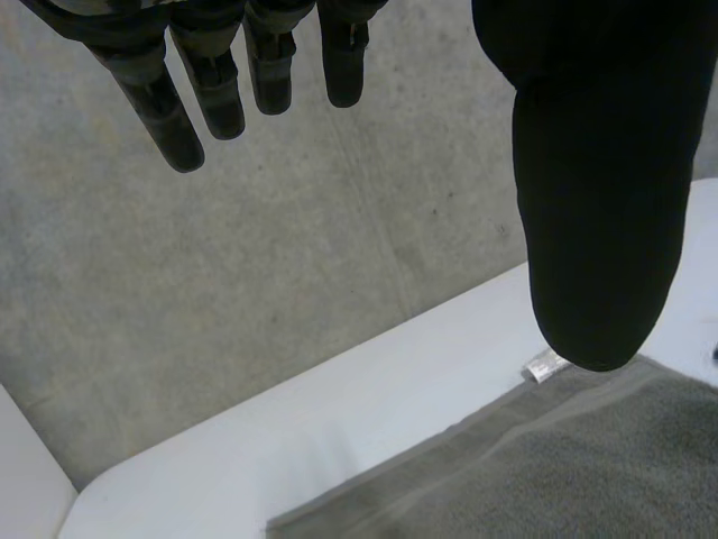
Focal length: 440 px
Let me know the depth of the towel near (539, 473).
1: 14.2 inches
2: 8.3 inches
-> 1
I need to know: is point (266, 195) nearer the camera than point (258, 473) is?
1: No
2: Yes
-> 1
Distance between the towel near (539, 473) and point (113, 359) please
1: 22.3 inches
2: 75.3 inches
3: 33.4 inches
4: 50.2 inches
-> 1
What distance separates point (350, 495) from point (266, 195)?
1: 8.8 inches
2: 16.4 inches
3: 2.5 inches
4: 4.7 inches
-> 2
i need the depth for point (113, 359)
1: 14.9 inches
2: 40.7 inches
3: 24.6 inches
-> 3
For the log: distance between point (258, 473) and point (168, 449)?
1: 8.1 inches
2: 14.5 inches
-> 1
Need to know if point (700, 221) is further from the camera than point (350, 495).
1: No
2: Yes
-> 2
